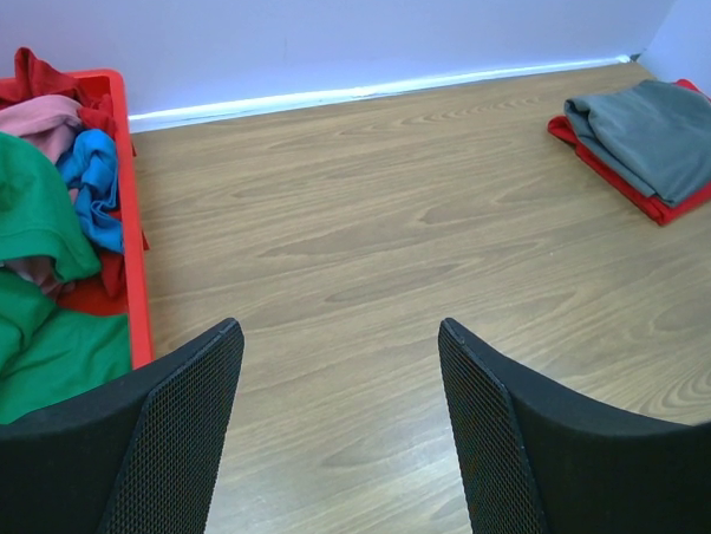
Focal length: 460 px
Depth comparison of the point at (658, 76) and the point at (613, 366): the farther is the point at (658, 76).
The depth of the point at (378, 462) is 0.381 m.
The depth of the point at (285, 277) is 0.479 m.
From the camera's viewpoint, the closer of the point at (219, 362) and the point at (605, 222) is the point at (219, 362).
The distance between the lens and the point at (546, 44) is 0.756 m.
